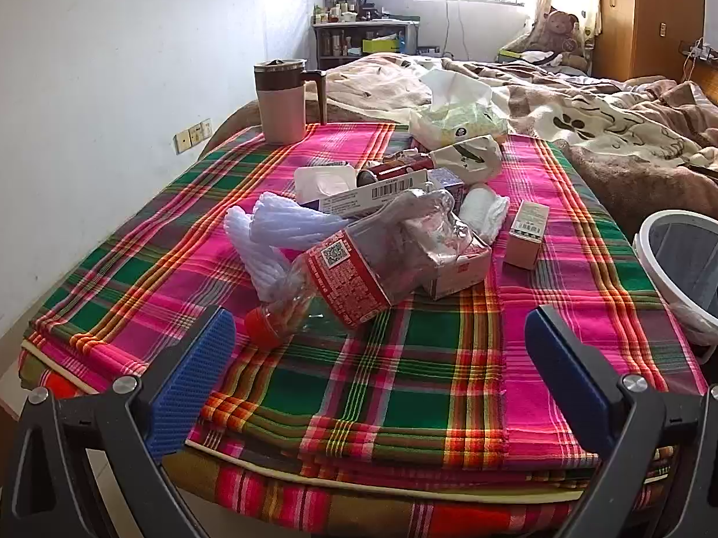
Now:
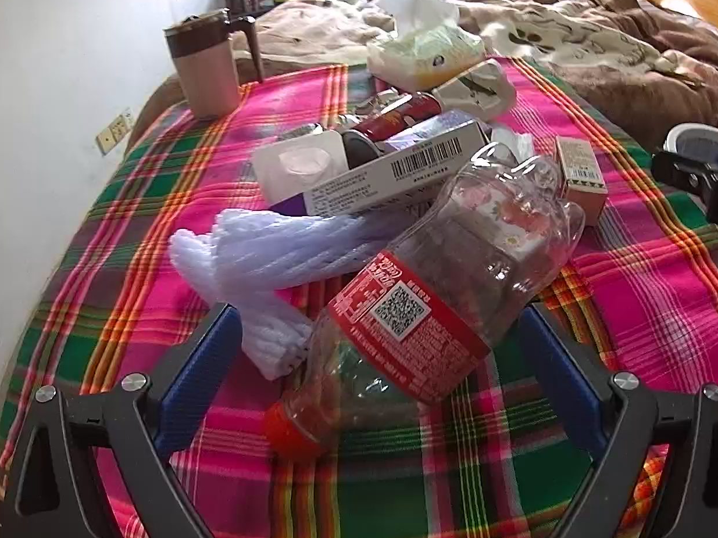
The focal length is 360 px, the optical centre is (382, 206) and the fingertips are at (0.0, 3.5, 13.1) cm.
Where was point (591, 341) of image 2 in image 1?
[485, 339]
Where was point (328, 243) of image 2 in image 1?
[321, 229]
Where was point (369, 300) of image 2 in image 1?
[323, 247]
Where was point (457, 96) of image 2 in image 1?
[449, 159]
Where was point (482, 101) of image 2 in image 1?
[470, 165]
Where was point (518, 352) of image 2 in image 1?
[425, 329]
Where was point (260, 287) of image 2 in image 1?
[273, 243]
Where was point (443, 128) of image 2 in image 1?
[421, 175]
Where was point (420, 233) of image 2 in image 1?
[365, 224]
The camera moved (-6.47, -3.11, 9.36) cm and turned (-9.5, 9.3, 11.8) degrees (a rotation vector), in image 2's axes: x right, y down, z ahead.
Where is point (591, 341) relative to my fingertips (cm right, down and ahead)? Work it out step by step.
Same point in image 1: (485, 339)
Lens distortion: too large to triangulate
Depth ≈ 15.6 cm
Right of the camera ≈ 11.0 cm
Down from the camera ≈ 7.1 cm
Offset = (right, down, depth) − fingertips = (11.0, 7.1, 15.6) − (0.0, 3.5, 13.1) = (11.0, 3.6, 2.5) cm
Between the fingers? no
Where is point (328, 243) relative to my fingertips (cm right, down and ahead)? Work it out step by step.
Same point in image 1: (321, 229)
Lens distortion: small
Corrected for the turn = (321, 229) rotated by (9.5, -9.3, -11.8) degrees = (259, 188)
Shift in x = 259 − 328 = -69 px
Pixels from centre = 259 − 382 = -123 px
Depth = (focal length × move right − pixels from centre × move ahead) ÷ shift = (360 × (-6.47) − (-123) × 9.36) ÷ (-69) = (-2329.2 − (-1151.28)) ÷ (-69) = -1177.92 ÷ (-69) = 17.1 cm
Right of the camera = (x − centre x) × depth ÷ focal length = (328 − 382) × 17.1 ÷ 360 = -2.6 cm
Down from the camera = (y − centre y) × depth ÷ focal length = (243 − 206) × 17.1 ÷ 360 = 1.8 cm
Offset = (right, down, depth) − fingertips = (-2.6, 1.8, 17.1) − (0.0, 3.5, 13.1) = (-2.6, -1.7, 4.0) cm
Between the fingers? no
